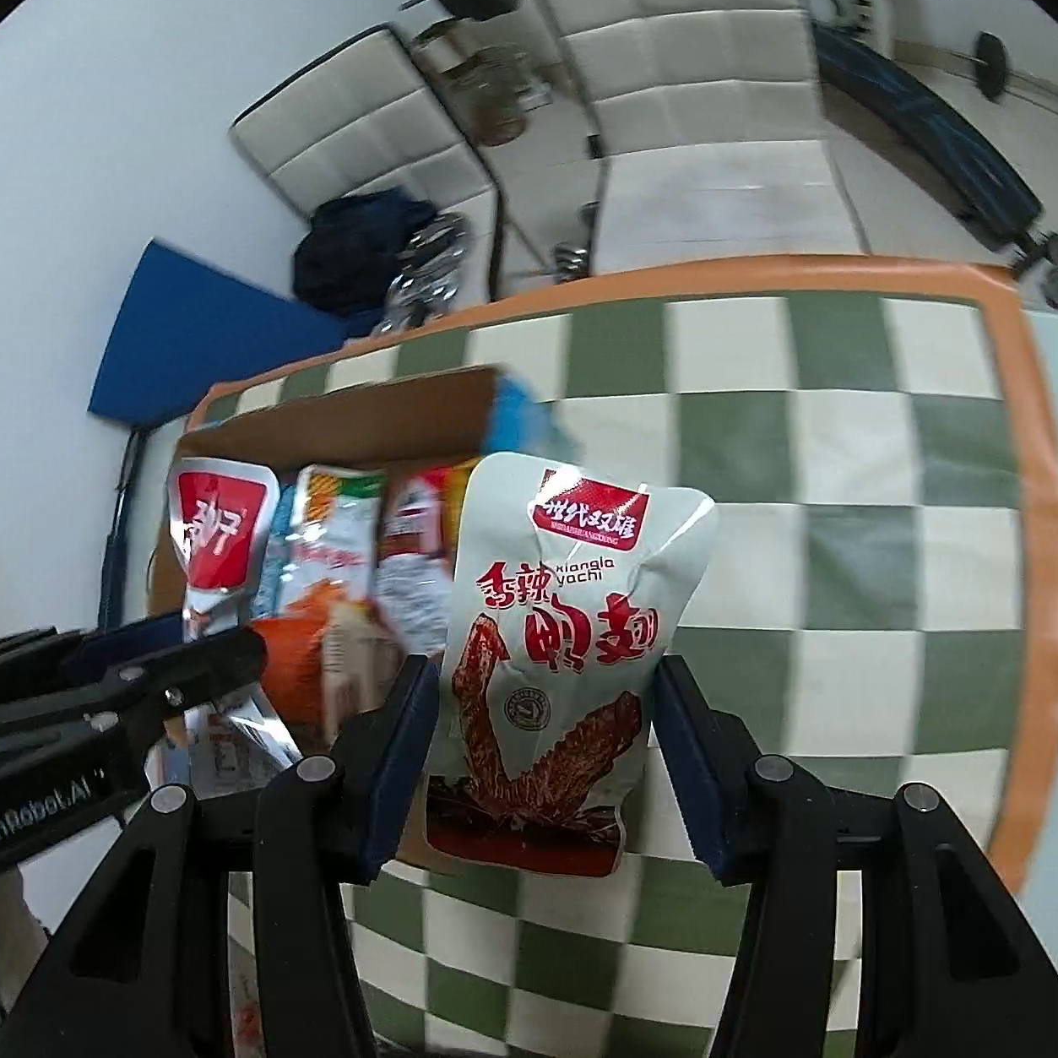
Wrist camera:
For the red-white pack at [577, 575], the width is 5cm.
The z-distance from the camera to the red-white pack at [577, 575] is 11cm.
